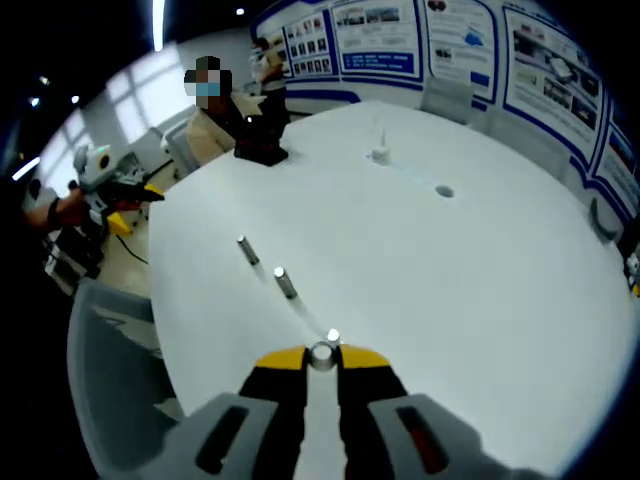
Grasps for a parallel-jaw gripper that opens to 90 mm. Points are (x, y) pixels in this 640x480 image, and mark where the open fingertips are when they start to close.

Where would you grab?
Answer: [[268, 284], [306, 287]]

